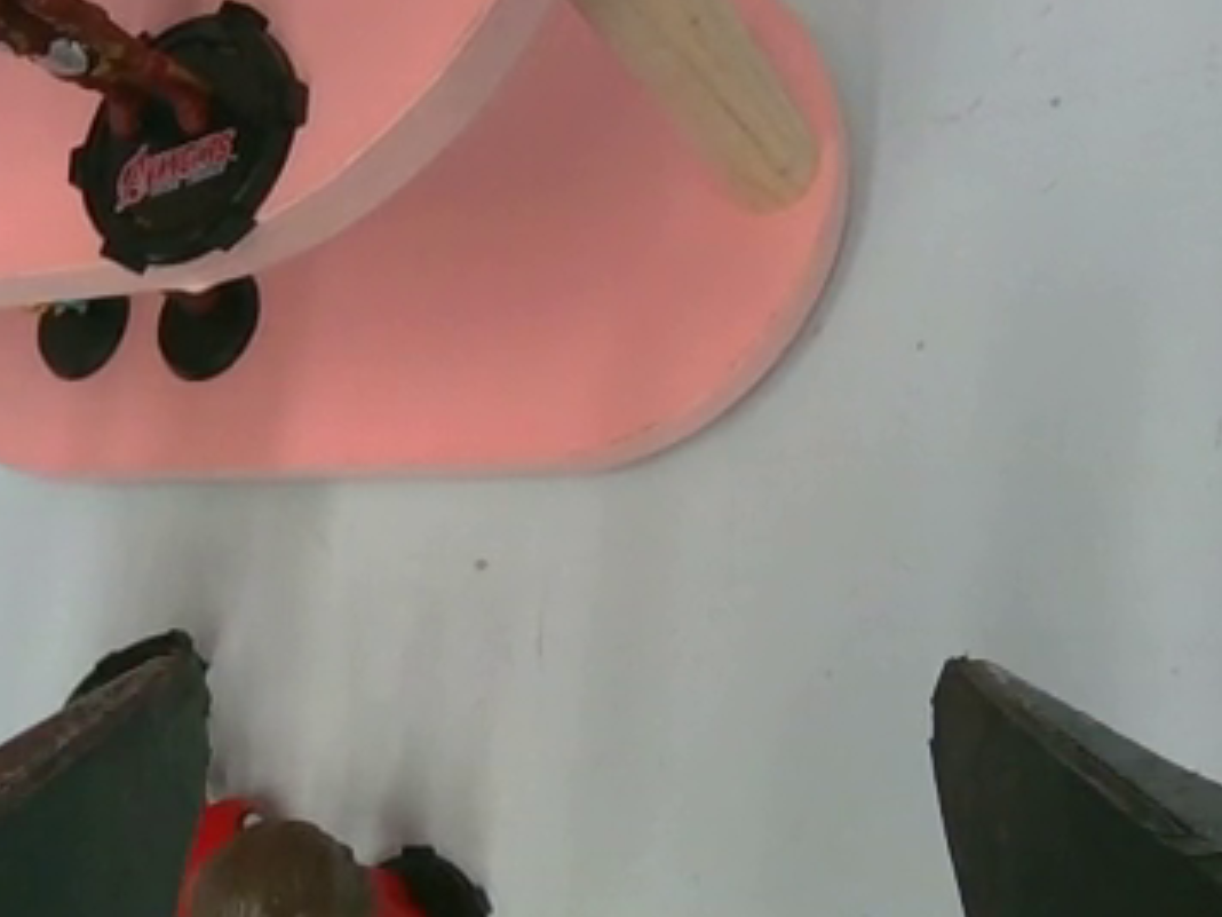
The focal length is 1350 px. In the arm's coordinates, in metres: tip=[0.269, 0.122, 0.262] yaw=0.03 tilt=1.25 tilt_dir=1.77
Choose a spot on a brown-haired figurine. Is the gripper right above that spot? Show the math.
Brown-haired figurine: pixel (283, 904)
Going straight down, the gripper lands at: (1010, 844)
Error right in the picture ≈ -0.172 m
Error up in the picture ≈ -0.015 m
Picture right, in the arm's axes = (cos(yaw), sin(yaw)) = (cos(0.03), sin(0.03)) = (1.000, 0.030)
Picture up, in the arm's axes = (-sin(yaw), cos(yaw)) = (-0.030, 1.000)
Move = error right · picture right + error up · picture up = -0.172 · (1.000, 0.030) + (-0.015) · (-0.030, 1.000) = (-0.172, -0.020) m
Target = tip + move = (0.269, 0.122) + (-0.172, -0.020) = (0.097, 0.102) m
Length of the move = √((-0.172)² + (-0.020)²) = 0.173 m
Lined up (within 0.02 m)? 0.173 ≥ 0.02, so no
